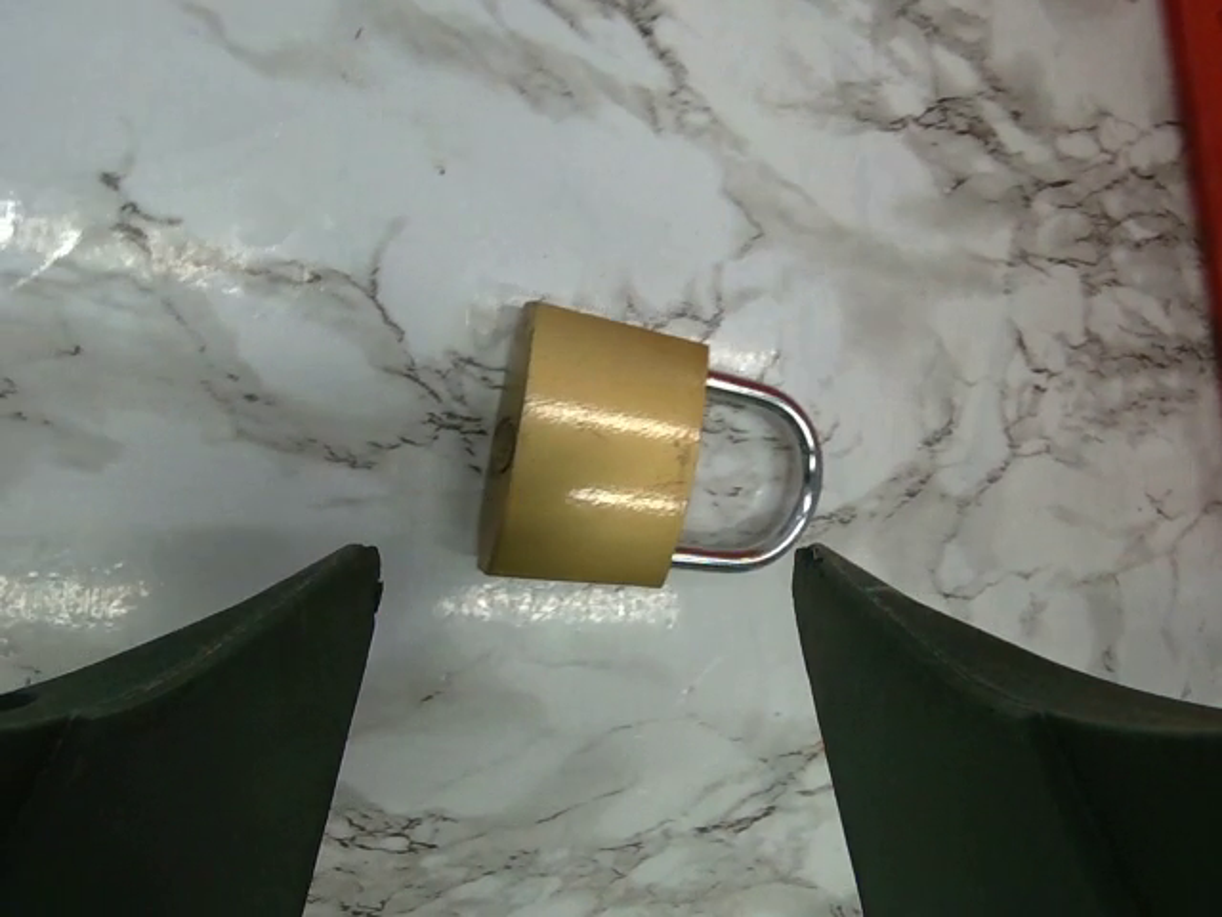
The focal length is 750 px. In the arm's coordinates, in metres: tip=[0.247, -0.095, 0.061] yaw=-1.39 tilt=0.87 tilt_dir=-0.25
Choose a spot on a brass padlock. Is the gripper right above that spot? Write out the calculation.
Brass padlock: at (600, 419)
Where the gripper would land: (530, 534)
Error right in the picture ≈ 0.018 m
Error up in the picture ≈ 0.027 m
Picture right, in the arm's axes = (cos(yaw), sin(yaw)) = (cos(-1.39), sin(-1.39)) = (0.180, -0.984)
Picture up, in the arm's axes = (-sin(yaw), cos(yaw)) = (0.984, 0.180)
Move = error right · picture right + error up · picture up = 0.018 · (0.180, -0.984) + 0.027 · (0.984, 0.180) = (0.030, -0.013) m
New position = tip + move = (0.247, -0.095) + (0.030, -0.013) = (0.277, -0.108) m
Distance to move = √(0.030² + (-0.013)²) = 0.033 m
Lined up (within 0.02 m)? 0.033 ≥ 0.02, so no
